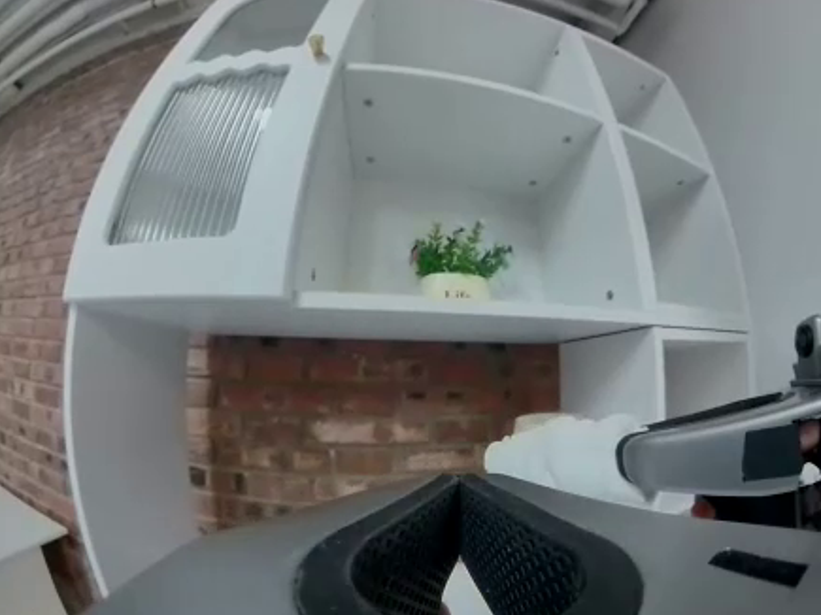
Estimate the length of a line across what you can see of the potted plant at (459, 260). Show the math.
True size: about 16.3 cm
Endpoints: (412, 260), (508, 260)
Size in pixels = 508 - 412 = 96 px
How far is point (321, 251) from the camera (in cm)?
31.6
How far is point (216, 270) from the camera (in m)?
0.204
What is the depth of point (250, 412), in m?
0.471
